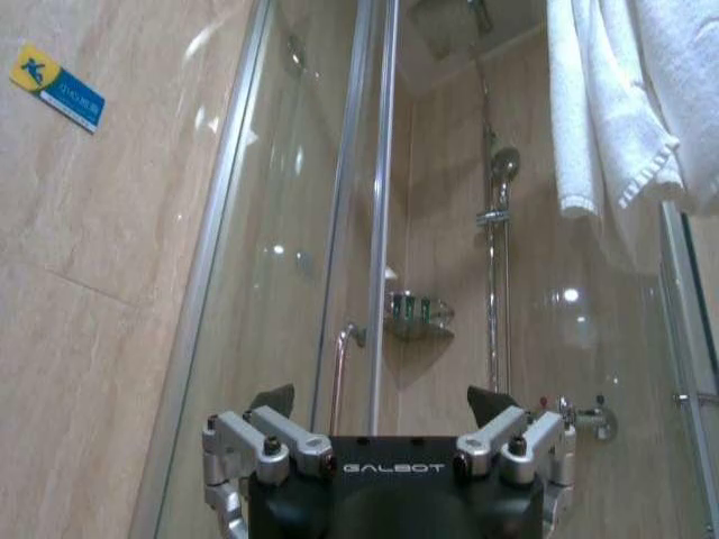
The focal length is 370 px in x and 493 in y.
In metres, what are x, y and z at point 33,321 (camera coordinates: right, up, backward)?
(-0.517, -0.055, -0.567)

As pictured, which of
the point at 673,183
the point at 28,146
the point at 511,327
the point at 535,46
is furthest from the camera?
the point at 535,46

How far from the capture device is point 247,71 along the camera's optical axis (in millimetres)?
911

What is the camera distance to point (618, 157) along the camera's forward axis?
0.49 metres

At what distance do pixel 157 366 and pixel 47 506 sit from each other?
0.21m

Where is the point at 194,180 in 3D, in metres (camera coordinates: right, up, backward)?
(-0.373, 0.156, -0.803)

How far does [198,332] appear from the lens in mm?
723

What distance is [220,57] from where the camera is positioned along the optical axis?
0.90 m

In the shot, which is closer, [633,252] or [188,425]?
[633,252]

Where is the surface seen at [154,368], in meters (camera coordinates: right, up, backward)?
(-0.398, -0.134, -0.690)

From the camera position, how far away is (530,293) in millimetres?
1130

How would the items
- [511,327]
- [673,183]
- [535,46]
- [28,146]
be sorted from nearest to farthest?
[673,183] < [28,146] < [511,327] < [535,46]

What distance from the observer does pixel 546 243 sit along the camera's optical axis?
1133 mm

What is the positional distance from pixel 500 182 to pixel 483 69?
16.37 inches

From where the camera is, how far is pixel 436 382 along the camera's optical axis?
1.24 m

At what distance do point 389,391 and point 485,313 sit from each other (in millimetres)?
375

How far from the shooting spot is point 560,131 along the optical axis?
58.6cm

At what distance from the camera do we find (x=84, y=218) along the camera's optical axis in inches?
25.03

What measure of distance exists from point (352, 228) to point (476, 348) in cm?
77.4

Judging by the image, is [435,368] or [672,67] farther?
[435,368]

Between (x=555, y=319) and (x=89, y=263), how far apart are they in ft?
3.68

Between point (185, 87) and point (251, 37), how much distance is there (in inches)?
8.72

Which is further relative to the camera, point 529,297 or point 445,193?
point 445,193
